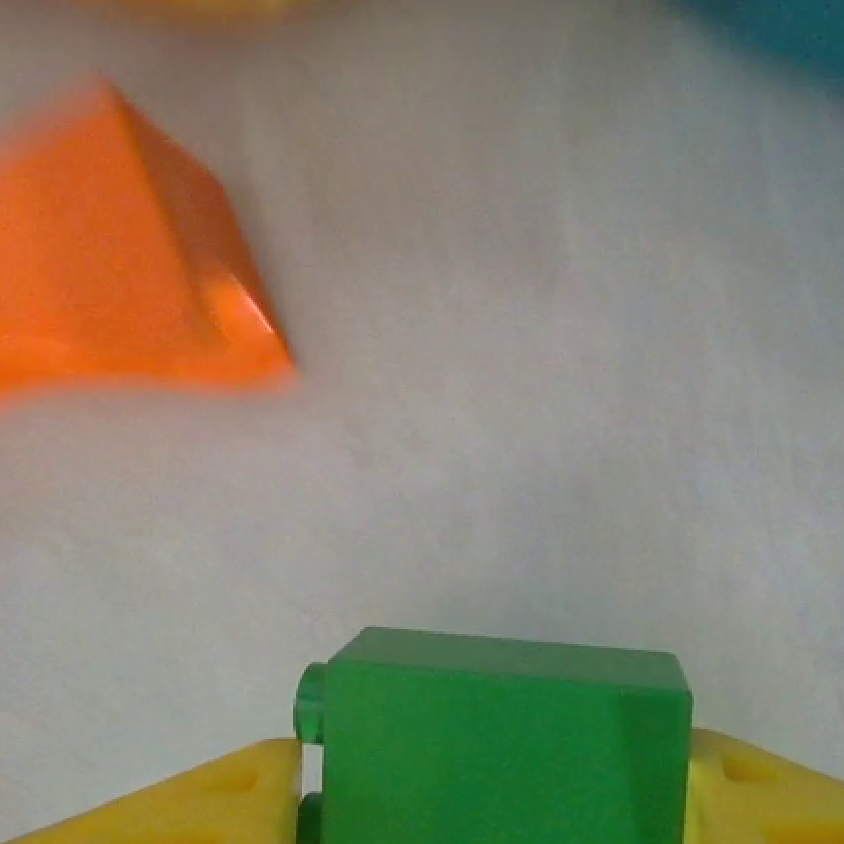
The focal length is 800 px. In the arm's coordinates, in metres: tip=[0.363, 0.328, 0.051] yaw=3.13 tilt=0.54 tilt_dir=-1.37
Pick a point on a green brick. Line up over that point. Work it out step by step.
Green brick: at (502, 814)
Where the gripper would land: (485, 782)
Gap right in the image ≈ 0.004 m
Gap up in the image ≈ 0.001 m
Image right, in the arm's axes = (cos(yaw), sin(yaw)) = (cos(3.13), sin(3.13)) = (-1.000, 0.012)
Image up, in the arm's axes = (-sin(yaw), cos(yaw)) = (-0.012, -1.000)
Move = gap right × image right + gap up × image up = 0.004 × (-1.000, 0.012) + 0.001 × (-0.012, -1.000) = (-0.004, -0.001) m
Target = tip + move = (0.363, 0.328) + (-0.004, -0.001) = (0.359, 0.327) m
Length of the move = √((-0.004)² + (-0.001)²) = 0.004 m
Lined up before moving (within 0.02 m)? 0.004 < 0.02, so yes
